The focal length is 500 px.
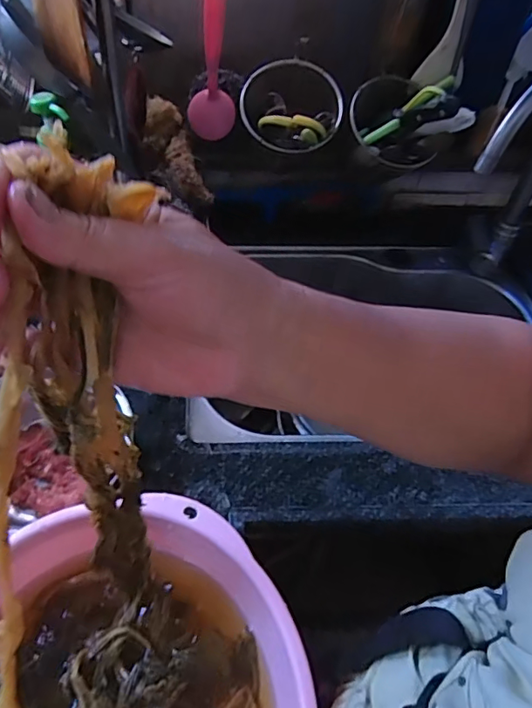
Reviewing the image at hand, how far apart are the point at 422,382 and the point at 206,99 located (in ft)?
1.750

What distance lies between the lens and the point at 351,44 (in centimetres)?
66.1

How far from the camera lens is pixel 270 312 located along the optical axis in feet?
0.717

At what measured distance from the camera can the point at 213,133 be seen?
0.670 meters

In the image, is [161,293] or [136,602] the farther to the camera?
[136,602]

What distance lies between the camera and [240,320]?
204mm

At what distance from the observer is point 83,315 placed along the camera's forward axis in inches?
7.82

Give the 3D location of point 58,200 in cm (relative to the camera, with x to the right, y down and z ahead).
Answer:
(-7.8, -5.8, 17.9)

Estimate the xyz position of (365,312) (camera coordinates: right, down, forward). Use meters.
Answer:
(0.051, -0.023, 0.263)

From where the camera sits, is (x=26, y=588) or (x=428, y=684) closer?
(x=428, y=684)

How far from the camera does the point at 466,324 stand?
0.301 m

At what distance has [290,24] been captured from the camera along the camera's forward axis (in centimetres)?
62.9

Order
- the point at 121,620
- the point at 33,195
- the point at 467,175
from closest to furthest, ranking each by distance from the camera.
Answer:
1. the point at 33,195
2. the point at 121,620
3. the point at 467,175

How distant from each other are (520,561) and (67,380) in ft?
0.806

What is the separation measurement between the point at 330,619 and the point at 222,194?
2.938ft

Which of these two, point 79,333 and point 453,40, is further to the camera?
point 453,40

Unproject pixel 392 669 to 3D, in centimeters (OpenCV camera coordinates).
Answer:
(7.6, 19.1, 33.6)

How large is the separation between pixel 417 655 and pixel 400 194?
719 millimetres

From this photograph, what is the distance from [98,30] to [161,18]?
317mm

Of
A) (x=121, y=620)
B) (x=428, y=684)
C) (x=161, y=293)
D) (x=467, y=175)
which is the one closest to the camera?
(x=161, y=293)

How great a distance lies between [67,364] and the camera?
0.218 m

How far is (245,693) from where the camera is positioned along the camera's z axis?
41.6 cm

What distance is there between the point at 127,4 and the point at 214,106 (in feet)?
0.513
